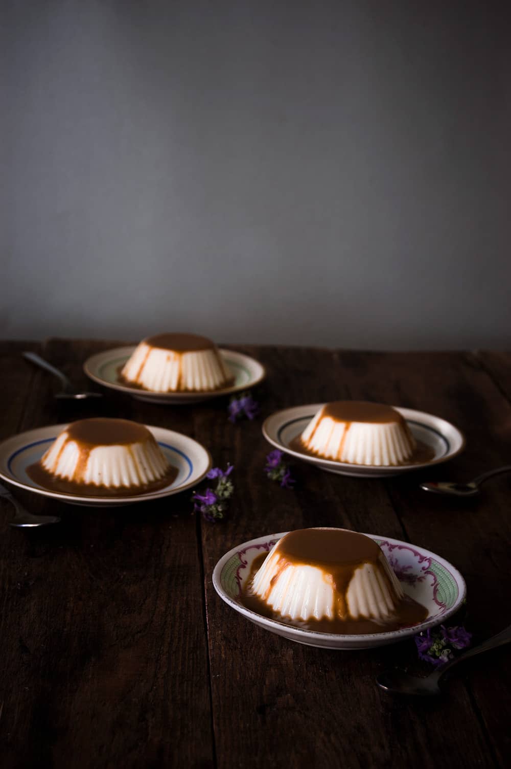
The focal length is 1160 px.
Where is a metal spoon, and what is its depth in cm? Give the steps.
Position in the image: (433, 679)
Edges: (381, 688), (510, 637)
Span in the image = √((510 - 381)² + (688 - 637)²) = 139 px
True span ≈ 7.5 cm
Depth = focal length · true span / span in the image = 1160 · 7.5 / 139 = 62.6 cm
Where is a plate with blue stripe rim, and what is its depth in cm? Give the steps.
Position in the image: (415, 421)
Edges: (263, 434), (464, 445)
Span in the image = √((464 - 263)² + (445 - 434)²) = 201 px
True span ≈ 16.7 cm
Depth = focal length · true span / span in the image = 1160 · 16.7 / 201 = 96.4 cm
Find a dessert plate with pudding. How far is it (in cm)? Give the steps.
Position in the image: (337, 587)
Edges: (213, 578), (464, 596)
Span in the image = √((464 - 213)² + (596 - 578)²) = 252 px
True span ≈ 14.6 cm
Depth = focal length · true span / span in the image = 1160 · 14.6 / 252 = 67.2 cm
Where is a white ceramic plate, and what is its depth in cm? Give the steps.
Position in the image: (404, 564)
Edges: (215, 589), (464, 593)
Span in the image = √((464 - 215)² + (593 - 589)²) = 249 px
True span ≈ 14.8 cm
Depth = focal length · true span / span in the image = 1160 · 14.8 / 249 = 68.9 cm
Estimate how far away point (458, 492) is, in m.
0.872
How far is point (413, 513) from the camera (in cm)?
84.1
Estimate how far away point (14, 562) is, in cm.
73.8
